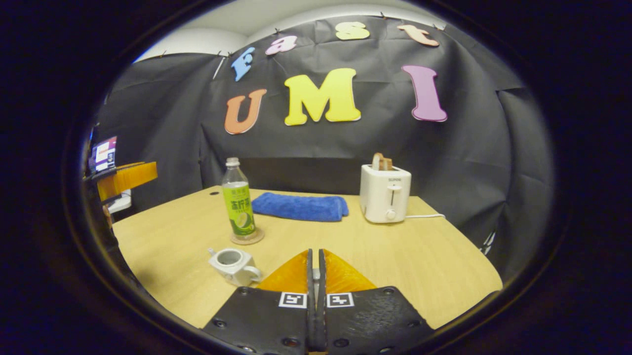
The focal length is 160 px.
Operator: So how far away from us is the spot at pixel (323, 114) in this picture?
Robot: about 0.663m
Operator: Estimate depth: the spot at pixel (363, 152).
Robot: about 0.646m
Operator: Ranking the spot at pixel (369, 290) and the spot at pixel (294, 137) by distance from the camera, which comes out farther?
Robot: the spot at pixel (294, 137)
Operator: The spot at pixel (363, 152) is how far from the spot at pixel (218, 206)?
Robot: about 0.677m
Operator: By what amount is the spot at pixel (214, 126) deeper than the spot at pixel (218, 206)?
Robot: about 0.302m
Operator: Tell me how far into the scene the spot at pixel (412, 254) sits, measured from the camera.
Robot: about 0.286m
